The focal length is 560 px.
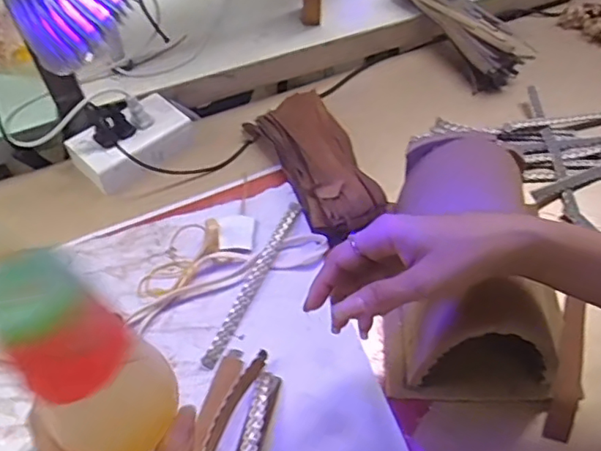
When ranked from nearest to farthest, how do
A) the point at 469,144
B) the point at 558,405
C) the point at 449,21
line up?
the point at 558,405 < the point at 469,144 < the point at 449,21

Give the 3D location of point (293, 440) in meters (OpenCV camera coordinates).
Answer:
(-0.005, 0.173, 0.449)

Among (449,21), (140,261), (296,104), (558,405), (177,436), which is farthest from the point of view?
(449,21)

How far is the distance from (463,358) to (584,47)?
0.517m

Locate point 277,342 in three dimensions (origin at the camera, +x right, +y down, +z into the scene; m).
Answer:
(-0.020, 0.105, 0.502)

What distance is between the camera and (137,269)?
0.552 metres

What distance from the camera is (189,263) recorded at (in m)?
0.539

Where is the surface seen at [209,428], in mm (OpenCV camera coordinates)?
(-72, 161, 445)

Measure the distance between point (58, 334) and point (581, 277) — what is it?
0.313m

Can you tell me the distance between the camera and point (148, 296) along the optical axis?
533 mm

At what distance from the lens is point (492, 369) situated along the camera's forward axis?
456 mm

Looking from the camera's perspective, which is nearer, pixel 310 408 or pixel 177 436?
pixel 177 436

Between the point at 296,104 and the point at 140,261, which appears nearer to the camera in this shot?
the point at 140,261

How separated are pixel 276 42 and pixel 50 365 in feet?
1.876

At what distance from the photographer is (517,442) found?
445 mm

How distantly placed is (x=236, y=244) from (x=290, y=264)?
60 mm

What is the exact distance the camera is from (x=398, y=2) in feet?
2.478

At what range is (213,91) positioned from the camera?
0.712 metres

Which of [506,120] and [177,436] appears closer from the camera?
[177,436]

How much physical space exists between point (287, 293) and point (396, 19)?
0.443 meters

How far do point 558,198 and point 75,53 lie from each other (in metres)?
0.503

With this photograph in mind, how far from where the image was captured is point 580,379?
1.473 ft

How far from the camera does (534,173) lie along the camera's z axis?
1.991 feet
